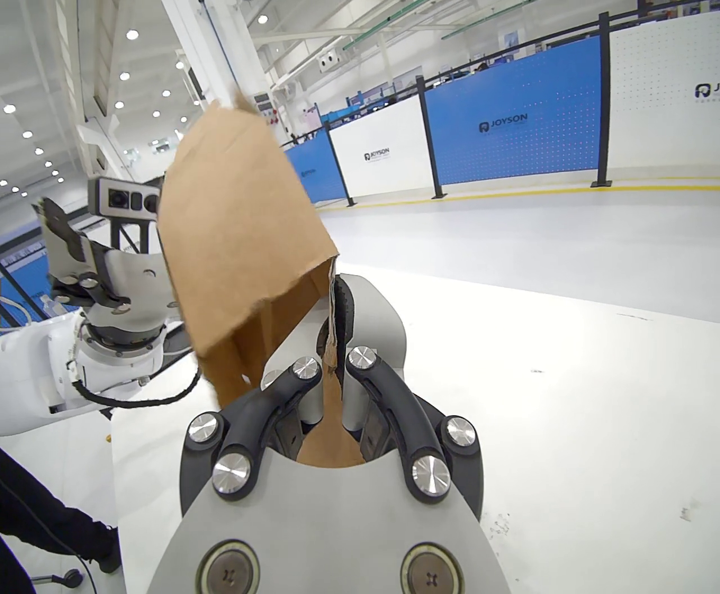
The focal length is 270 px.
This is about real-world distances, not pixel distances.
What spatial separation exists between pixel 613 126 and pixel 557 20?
2.251 metres

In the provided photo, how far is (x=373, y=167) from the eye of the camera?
3229 millimetres

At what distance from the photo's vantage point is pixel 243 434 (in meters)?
0.066

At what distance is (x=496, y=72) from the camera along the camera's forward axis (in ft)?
6.573

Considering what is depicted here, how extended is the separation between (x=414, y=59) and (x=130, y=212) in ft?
16.317

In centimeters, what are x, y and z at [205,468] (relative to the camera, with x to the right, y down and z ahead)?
(-3.2, 4.3, 6.4)

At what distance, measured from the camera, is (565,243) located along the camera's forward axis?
5.247 feet

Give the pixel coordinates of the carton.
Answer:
[242,235]

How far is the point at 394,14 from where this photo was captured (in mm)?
3548

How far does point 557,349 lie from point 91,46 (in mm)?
5772

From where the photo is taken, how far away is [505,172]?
2.407m

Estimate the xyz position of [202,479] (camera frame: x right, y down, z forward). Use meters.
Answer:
(-0.032, 0.044, 0.062)

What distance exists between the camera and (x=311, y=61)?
4.305m

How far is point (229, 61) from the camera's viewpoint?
2.665 m

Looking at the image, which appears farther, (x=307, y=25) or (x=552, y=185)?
(x=307, y=25)

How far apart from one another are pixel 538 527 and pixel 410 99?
318.3cm

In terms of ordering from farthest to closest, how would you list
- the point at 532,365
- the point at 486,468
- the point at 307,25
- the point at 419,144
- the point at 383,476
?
the point at 307,25 → the point at 419,144 → the point at 532,365 → the point at 486,468 → the point at 383,476

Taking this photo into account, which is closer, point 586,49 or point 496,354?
point 496,354
